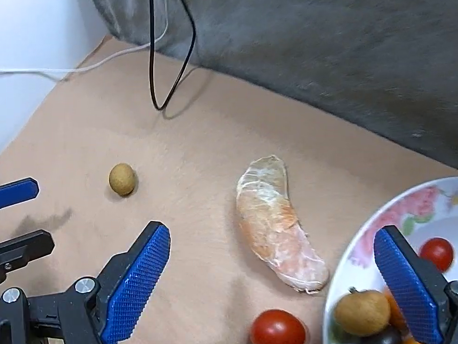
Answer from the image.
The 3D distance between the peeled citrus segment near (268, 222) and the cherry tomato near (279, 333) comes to 7 cm.
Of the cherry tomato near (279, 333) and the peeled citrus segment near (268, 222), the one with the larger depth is the peeled citrus segment.
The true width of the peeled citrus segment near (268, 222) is 4 cm.
